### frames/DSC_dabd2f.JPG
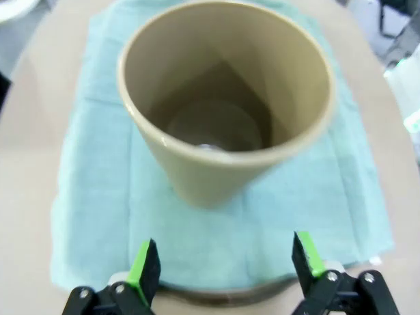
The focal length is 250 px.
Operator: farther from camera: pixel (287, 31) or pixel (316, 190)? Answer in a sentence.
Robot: Pixel (316, 190) sits farther back.
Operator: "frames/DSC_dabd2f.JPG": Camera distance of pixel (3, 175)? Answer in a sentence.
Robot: I'd say 21.8 centimetres.
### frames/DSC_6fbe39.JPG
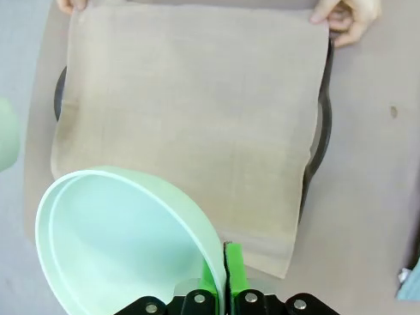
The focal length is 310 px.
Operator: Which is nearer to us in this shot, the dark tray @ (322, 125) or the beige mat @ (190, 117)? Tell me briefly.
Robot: The dark tray, by the look of it.
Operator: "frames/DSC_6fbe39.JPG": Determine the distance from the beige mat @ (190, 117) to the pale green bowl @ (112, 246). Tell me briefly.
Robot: Approximately 29.0 centimetres.
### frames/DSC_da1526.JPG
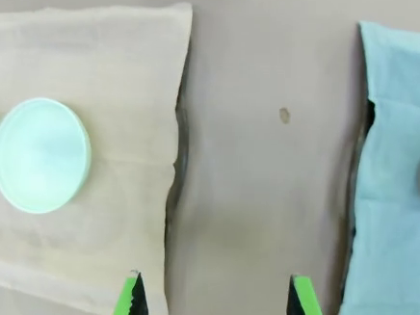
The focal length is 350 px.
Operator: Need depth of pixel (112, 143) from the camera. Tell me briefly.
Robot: 35.8 centimetres from the camera.
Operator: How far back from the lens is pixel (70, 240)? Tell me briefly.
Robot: Approximately 35.9 centimetres.
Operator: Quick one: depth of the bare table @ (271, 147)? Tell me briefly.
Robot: Somewhere near 35.0 centimetres.
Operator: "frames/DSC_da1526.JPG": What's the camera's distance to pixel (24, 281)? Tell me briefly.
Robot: 38.0 centimetres from the camera.
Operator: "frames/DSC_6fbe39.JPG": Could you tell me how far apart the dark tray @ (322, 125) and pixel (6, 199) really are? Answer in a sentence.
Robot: It comes to 205.3 centimetres.
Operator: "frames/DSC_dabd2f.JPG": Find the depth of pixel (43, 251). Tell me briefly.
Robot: 19.7 centimetres from the camera.
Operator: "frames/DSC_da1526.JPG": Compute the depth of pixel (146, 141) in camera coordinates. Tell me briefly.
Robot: Roughly 35.2 centimetres.
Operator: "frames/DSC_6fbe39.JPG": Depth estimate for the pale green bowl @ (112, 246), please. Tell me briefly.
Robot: Depth: 16.8 centimetres.
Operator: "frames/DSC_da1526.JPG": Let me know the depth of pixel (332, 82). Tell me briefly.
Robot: 34.3 centimetres, roughly.
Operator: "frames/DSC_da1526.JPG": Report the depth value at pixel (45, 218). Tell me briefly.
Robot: Around 36.5 centimetres.
